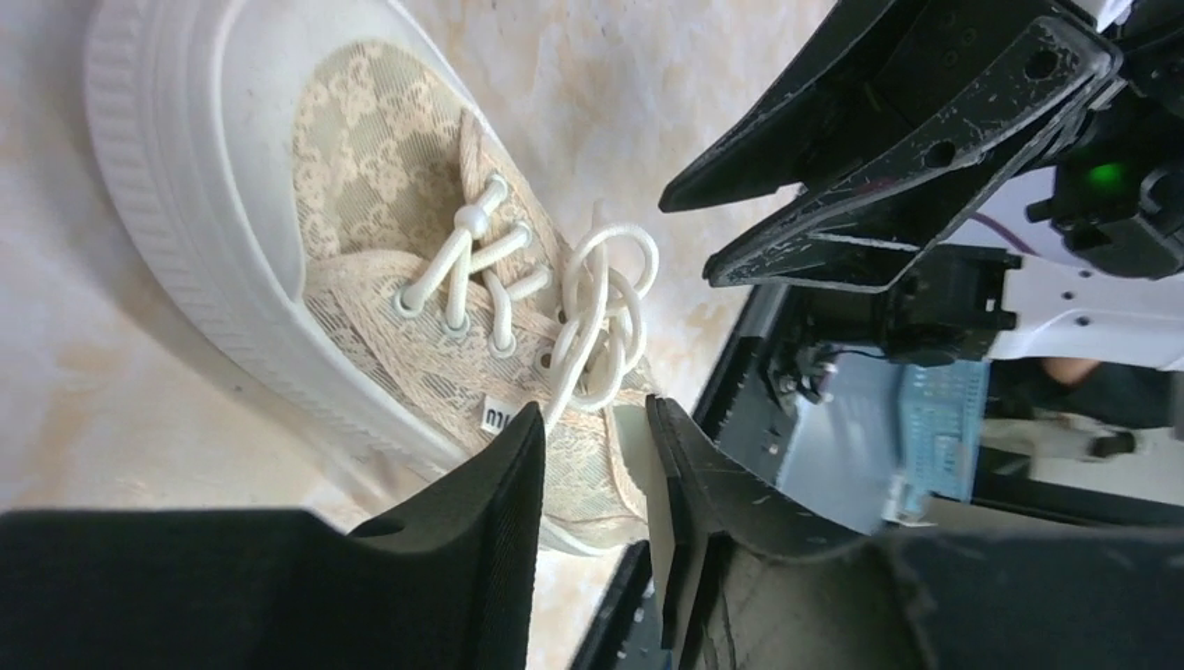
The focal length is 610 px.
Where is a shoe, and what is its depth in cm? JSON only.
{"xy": [293, 275], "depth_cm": 14.1}
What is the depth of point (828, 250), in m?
0.228
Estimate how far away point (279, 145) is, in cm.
13.2
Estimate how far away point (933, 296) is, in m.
0.440
